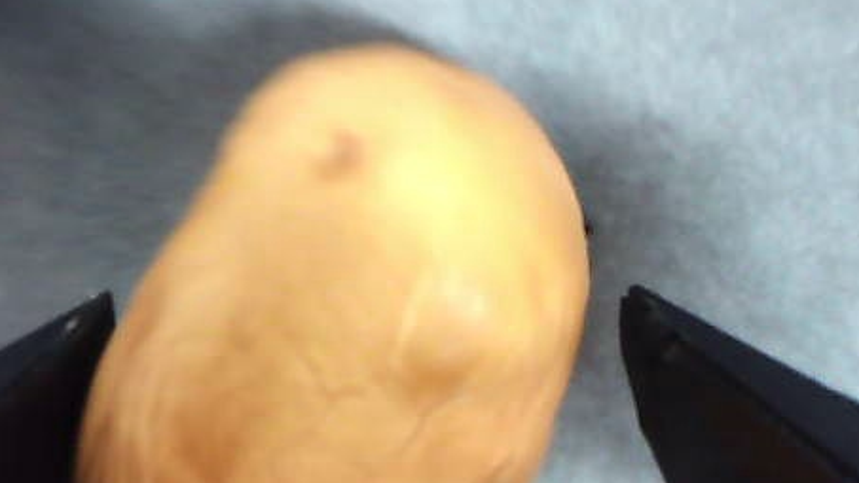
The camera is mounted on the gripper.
Depth to the potato, please.
About 9.5 cm.
What side-to-side motion aligns the claw with the potato?
0.3 cm left, more or less.
